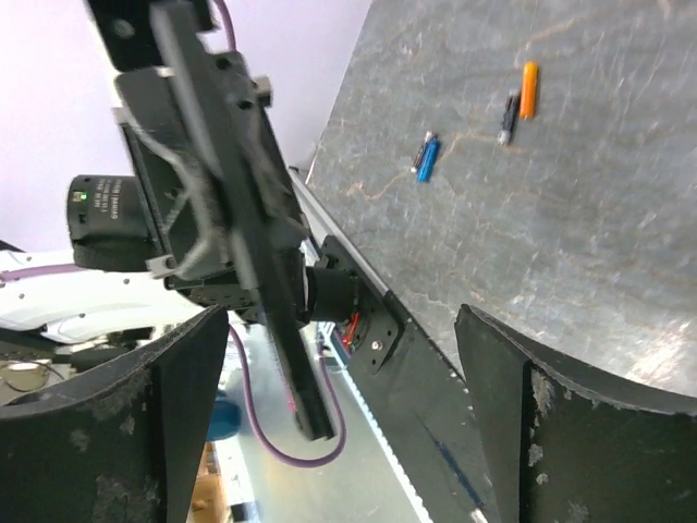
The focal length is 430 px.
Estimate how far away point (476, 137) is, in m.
0.382
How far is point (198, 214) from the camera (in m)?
0.134
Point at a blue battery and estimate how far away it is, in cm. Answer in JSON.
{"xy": [426, 158], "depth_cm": 42.5}
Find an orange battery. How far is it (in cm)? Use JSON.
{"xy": [528, 89], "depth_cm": 33.2}
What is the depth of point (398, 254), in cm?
46.0
